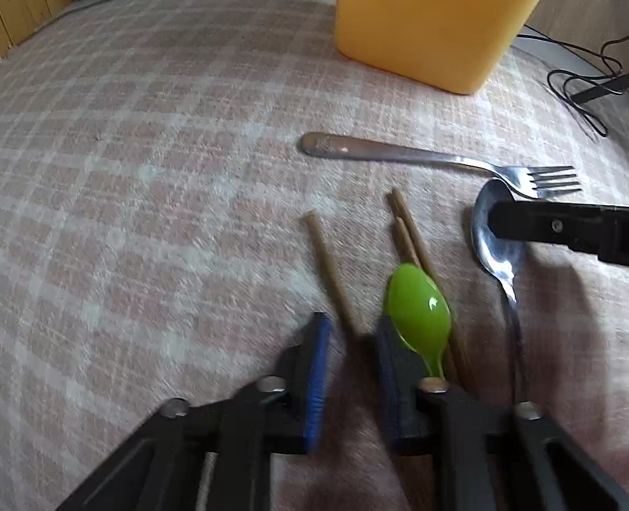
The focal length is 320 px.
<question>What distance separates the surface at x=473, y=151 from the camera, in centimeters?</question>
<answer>16.9 cm</answer>
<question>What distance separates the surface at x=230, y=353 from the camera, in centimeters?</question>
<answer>12.1 cm</answer>
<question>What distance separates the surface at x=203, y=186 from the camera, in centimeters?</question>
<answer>14.9 cm</answer>
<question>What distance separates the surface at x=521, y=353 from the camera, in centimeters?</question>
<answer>12.5 cm</answer>
